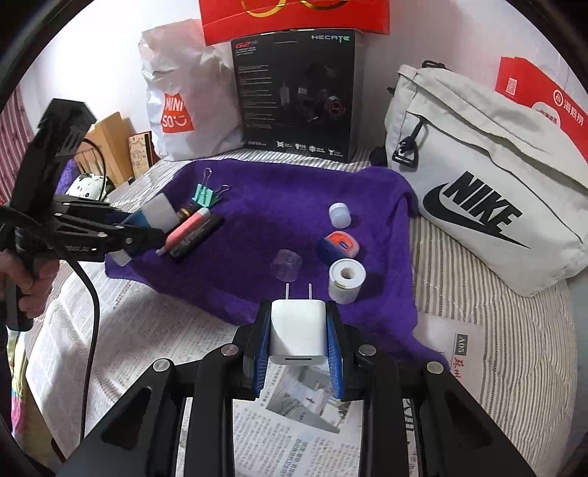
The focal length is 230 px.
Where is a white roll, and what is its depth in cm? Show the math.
Position in the image: (346, 274)
Edge pixels: (346, 303), (348, 258)
Apparent size = √((348 − 346)² + (303 − 258)²) = 45 px
True size ≈ 3.9 cm
Depth = focal length × true size / apparent size = 230 × 3.9 / 45 = 19.9 cm
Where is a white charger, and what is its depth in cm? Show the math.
Position in the image: (298, 321)
Edge pixels: (271, 324), (326, 325)
Apparent size = √((326 − 271)² + (325 − 324)²) = 55 px
True size ≈ 2.5 cm
Depth = focal length × true size / apparent size = 230 × 2.5 / 55 = 10.5 cm
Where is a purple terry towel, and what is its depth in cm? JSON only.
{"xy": [274, 207], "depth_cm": 28.8}
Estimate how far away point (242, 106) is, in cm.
35.0
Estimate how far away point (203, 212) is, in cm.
27.4
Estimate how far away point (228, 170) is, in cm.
32.0
